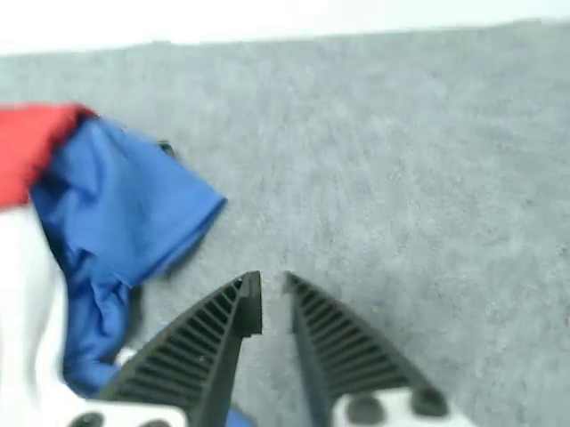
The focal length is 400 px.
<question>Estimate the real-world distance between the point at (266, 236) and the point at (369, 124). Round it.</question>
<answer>15 cm.</answer>
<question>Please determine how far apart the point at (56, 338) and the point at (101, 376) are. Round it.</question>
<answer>3 cm.</answer>
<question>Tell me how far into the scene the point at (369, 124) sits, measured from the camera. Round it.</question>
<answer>36 cm.</answer>
